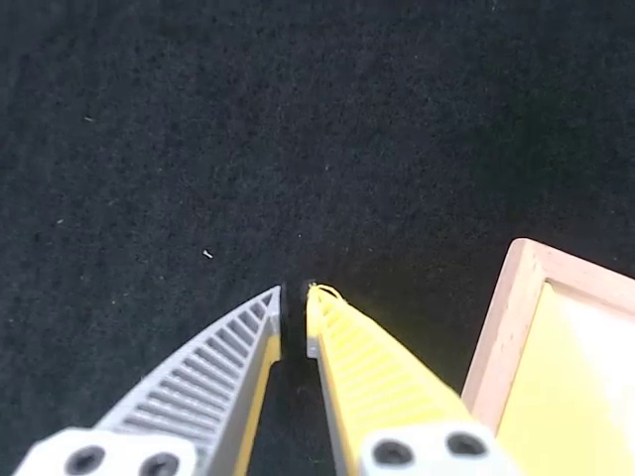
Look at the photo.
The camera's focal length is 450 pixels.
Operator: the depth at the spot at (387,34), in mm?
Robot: About 150 mm
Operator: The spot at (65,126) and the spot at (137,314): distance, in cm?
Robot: About 6.2 cm
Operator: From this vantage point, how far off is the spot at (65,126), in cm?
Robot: About 13.9 cm
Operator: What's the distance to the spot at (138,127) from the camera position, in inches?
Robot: About 5.5 in
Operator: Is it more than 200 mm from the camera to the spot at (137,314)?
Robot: No
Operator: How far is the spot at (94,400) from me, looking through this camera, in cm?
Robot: About 13.4 cm
